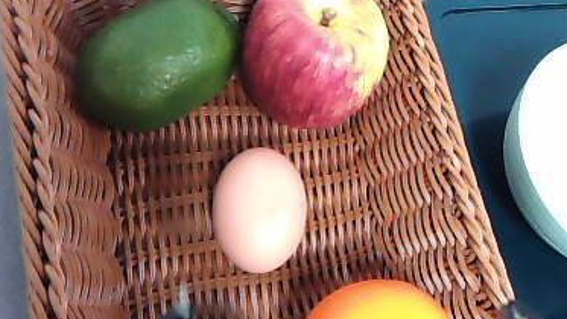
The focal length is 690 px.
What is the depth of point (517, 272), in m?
0.394
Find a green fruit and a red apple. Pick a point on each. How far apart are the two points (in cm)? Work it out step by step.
Green fruit: pixel (160, 60), depth: about 30.5 cm
Red apple: pixel (315, 38), depth: about 31.4 cm
Gap across the image: about 6.9 cm
Depth gap = 31.4 - 30.5 = 0.9 cm
Distance = sqrt(gap across the image^2 + depth gap^2) = sqrt(6.9^2 + 0.9^2) = 7.0 cm
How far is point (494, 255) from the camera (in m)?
0.325
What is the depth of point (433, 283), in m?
0.339
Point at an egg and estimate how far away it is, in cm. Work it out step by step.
Location: (259, 196)
Edge pixels: (259, 148), (259, 272)
Apparent size = 272 - 148 = 124 px
True size: about 5.9 cm
Distance = focal length * true size / apparent size = 690 * 5.9 / 124 = 32.8 cm
